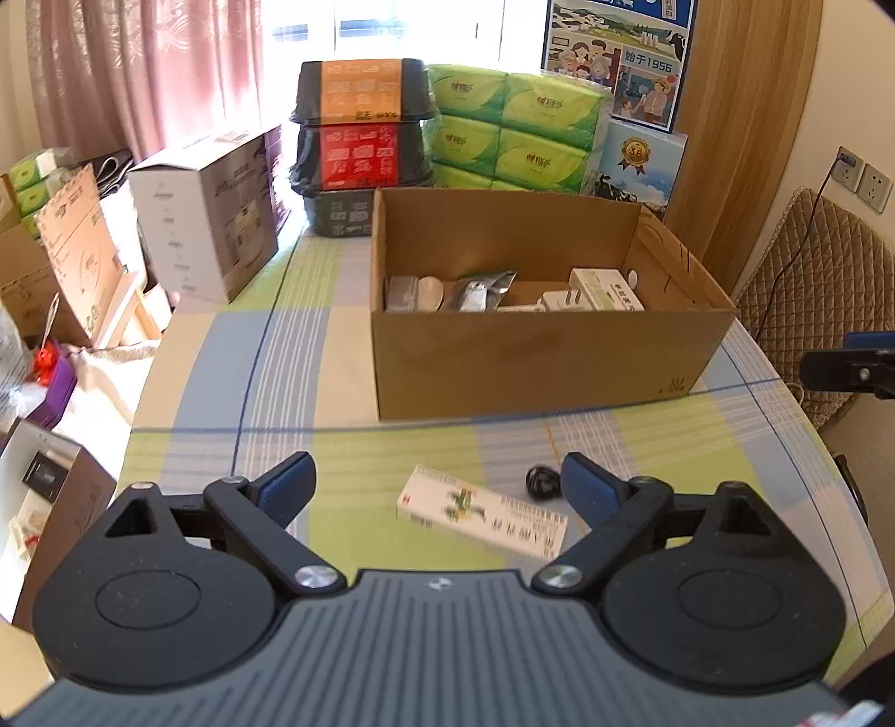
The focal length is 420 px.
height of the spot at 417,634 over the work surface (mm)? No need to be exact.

250 millimeters

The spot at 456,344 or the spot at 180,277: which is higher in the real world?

the spot at 456,344

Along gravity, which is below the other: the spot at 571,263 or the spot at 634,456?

the spot at 634,456

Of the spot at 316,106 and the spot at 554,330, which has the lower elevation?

the spot at 554,330

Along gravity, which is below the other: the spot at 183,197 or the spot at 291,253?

the spot at 291,253

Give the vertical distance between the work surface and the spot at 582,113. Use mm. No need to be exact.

218 millimeters

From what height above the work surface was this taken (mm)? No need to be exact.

311 millimeters

